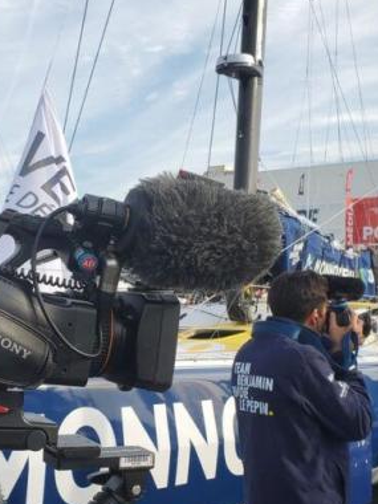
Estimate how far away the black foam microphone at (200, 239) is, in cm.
108.2
